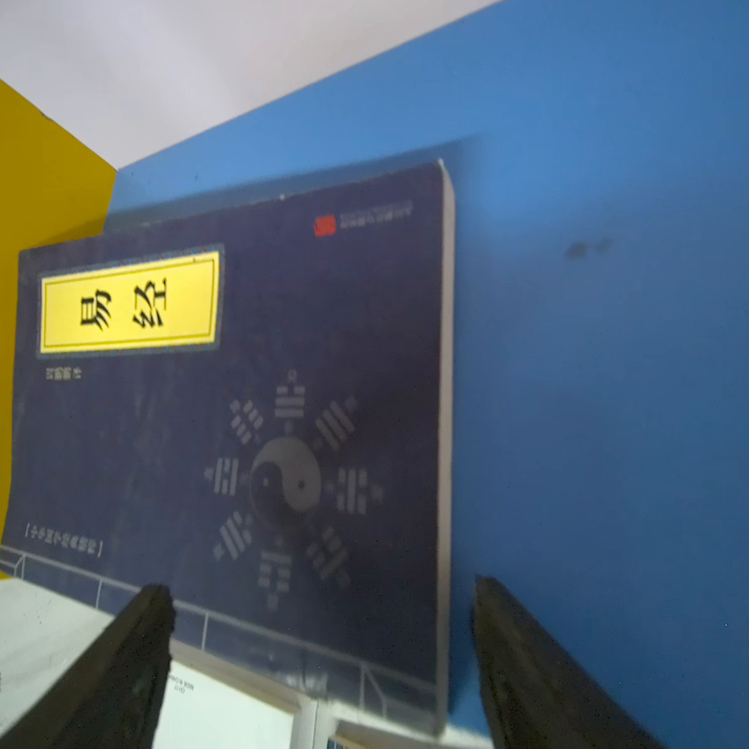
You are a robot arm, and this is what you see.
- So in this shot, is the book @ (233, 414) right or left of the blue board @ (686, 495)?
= left
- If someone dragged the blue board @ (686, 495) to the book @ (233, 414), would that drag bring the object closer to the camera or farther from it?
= farther
